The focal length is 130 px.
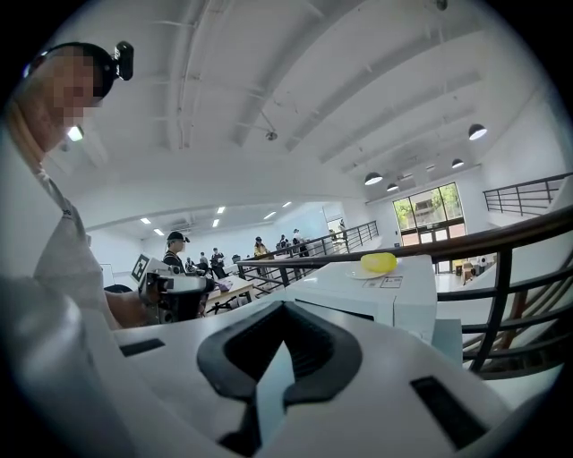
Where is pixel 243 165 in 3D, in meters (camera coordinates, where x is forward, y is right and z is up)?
(2.798, -0.967, 1.508)

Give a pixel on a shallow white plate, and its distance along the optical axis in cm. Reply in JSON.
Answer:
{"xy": [360, 275], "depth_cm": 37.4}

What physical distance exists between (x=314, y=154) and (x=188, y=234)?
6.179 meters

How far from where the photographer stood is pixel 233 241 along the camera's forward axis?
6416mm

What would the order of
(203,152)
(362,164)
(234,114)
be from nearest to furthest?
(234,114)
(203,152)
(362,164)

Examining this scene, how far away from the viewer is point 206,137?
2.186 meters

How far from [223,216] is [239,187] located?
11.402ft

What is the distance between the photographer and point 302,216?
611.4cm

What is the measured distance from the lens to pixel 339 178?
490.1cm

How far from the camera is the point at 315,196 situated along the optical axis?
396.0 cm

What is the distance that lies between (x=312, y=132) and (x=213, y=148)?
2.464m

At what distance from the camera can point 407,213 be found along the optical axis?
17.603ft

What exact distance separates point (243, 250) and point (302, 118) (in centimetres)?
596.2

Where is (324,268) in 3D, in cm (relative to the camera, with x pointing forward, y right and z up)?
(57.9, 17.3, -16.7)

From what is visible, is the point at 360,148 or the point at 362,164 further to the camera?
the point at 362,164

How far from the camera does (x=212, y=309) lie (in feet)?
7.867

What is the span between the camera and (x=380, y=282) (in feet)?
0.945

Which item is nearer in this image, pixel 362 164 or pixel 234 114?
pixel 234 114
